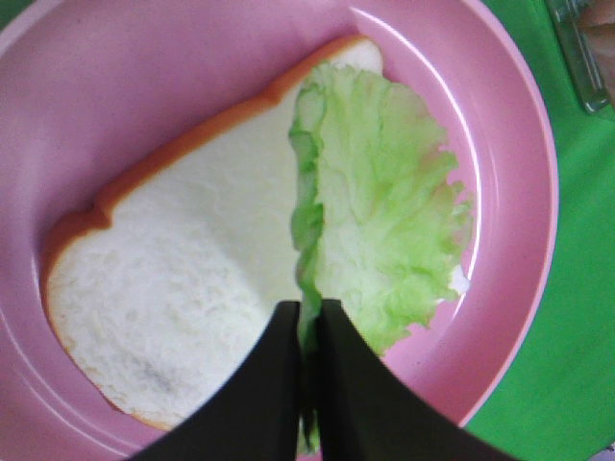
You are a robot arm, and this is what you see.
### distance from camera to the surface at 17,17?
It's 11 cm away.

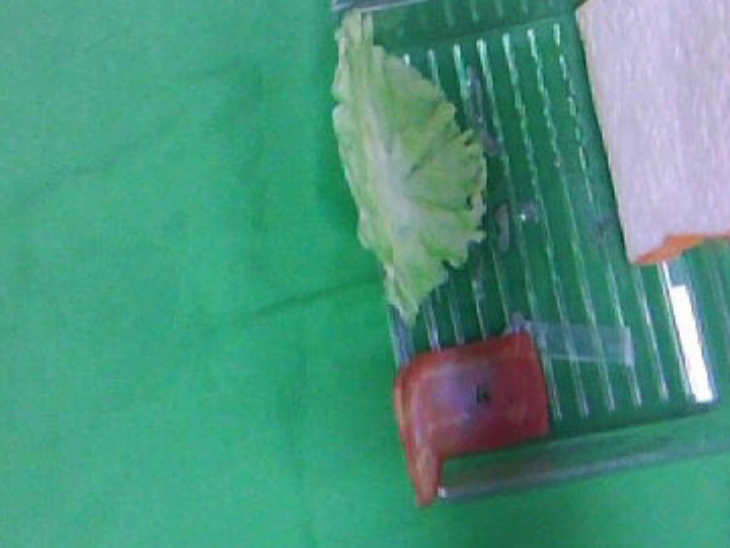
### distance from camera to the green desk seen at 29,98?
It's 42 cm away.

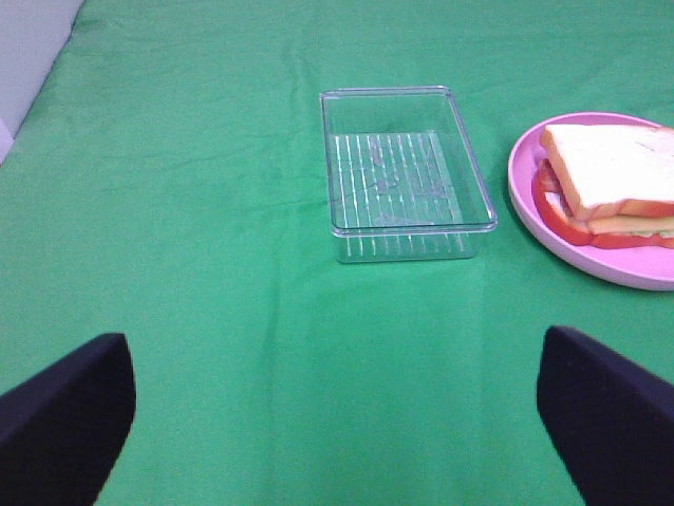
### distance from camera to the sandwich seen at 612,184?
It's 44 cm away.

